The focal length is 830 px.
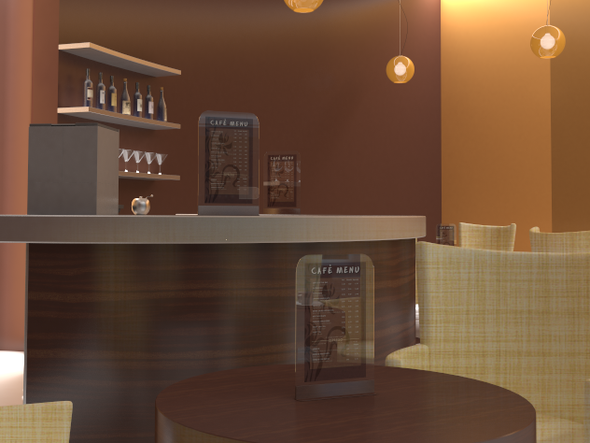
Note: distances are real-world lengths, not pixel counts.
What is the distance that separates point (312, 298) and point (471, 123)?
8.09 metres

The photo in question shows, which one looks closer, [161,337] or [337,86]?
[161,337]

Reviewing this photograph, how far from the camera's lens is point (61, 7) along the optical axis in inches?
224

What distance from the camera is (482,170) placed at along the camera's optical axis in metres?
9.58

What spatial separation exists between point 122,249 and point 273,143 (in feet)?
17.5

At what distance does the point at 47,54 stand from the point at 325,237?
332cm

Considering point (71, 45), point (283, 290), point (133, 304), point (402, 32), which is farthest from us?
point (402, 32)

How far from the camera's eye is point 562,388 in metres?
2.74

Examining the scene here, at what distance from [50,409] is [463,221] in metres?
8.33

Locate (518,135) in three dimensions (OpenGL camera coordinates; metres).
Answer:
(2.46, 0.95, -9.19)

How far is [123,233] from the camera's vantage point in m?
2.92

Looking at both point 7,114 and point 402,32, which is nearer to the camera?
point 7,114

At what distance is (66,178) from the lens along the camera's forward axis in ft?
9.94

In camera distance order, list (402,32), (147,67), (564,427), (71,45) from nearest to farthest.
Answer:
(564,427)
(71,45)
(147,67)
(402,32)

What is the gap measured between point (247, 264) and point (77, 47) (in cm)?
315

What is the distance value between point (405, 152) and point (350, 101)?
1.04 m

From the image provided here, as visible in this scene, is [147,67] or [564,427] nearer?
[564,427]

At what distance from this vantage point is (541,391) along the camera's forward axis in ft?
9.13

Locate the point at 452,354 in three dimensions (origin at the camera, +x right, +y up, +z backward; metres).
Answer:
(0.53, -0.45, -2.84)

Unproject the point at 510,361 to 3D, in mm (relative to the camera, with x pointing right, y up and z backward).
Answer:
(719, -465, -2836)

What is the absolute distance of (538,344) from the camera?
2804mm

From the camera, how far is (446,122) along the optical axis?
9985 mm

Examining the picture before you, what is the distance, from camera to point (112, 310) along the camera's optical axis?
297cm
